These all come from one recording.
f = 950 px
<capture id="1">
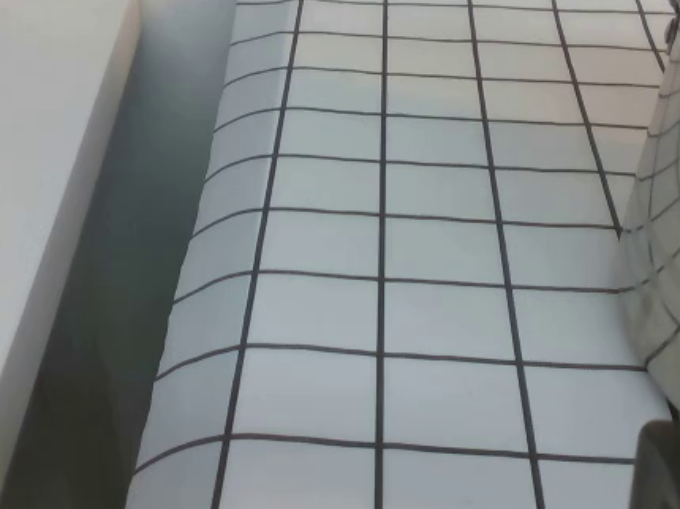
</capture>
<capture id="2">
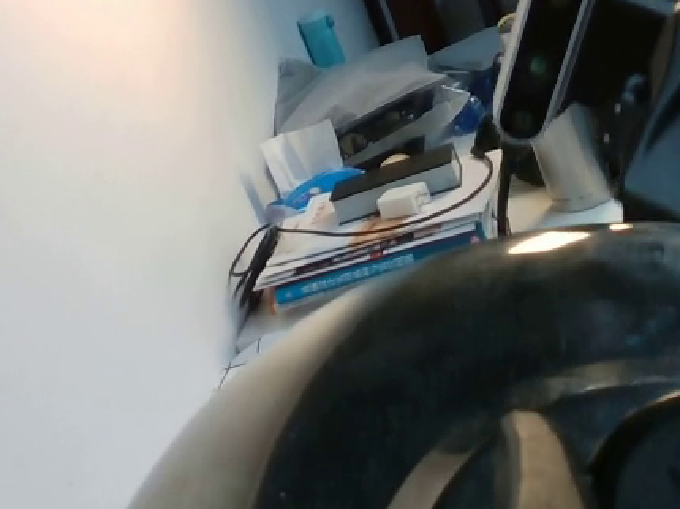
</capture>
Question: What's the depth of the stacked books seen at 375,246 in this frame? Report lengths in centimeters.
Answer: approx. 131.2 cm

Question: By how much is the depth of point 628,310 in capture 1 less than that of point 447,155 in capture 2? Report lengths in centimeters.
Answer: 107.4 cm

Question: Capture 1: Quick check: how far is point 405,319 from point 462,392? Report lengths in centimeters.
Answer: approx. 4.0 cm

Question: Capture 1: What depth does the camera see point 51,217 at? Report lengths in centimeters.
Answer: approx. 41.5 cm

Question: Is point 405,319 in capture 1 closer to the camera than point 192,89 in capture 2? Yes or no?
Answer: yes

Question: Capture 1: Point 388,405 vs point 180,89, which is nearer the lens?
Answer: point 388,405

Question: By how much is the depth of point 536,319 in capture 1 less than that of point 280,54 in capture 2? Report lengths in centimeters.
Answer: 176.9 cm

